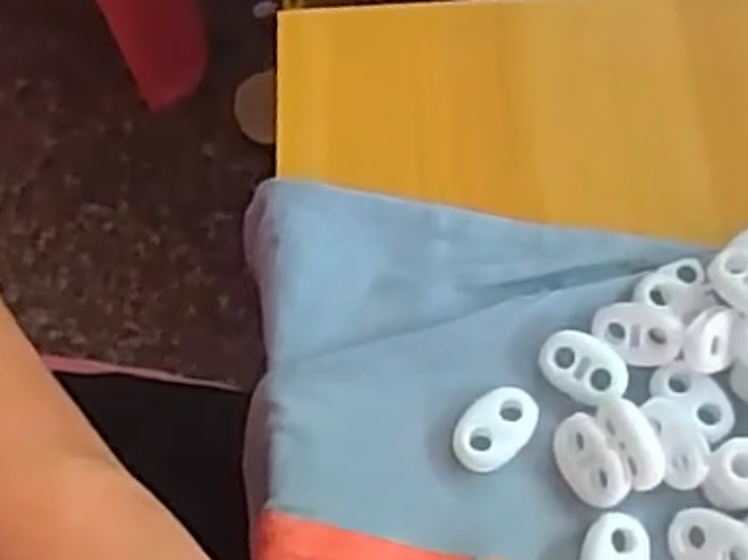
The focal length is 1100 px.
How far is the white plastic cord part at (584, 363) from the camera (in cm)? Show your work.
Endpoints: (539, 368), (627, 368)
Actual size ≈ 2.2 cm
Size in the image = 627 - 539 = 88 px
Depth = focal length * actual size / size in the image = 1100 * 2.2 / 88 = 27.5 cm
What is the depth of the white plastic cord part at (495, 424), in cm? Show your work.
Endpoints: (528, 394), (461, 465)
Actual size ≈ 2.4 cm
Size in the image = sqrt((528 - 461)^2 + (465 - 394)^2) = 98 px
Depth = focal length * actual size / size in the image = 1100 * 2.4 / 98 = 26.9 cm
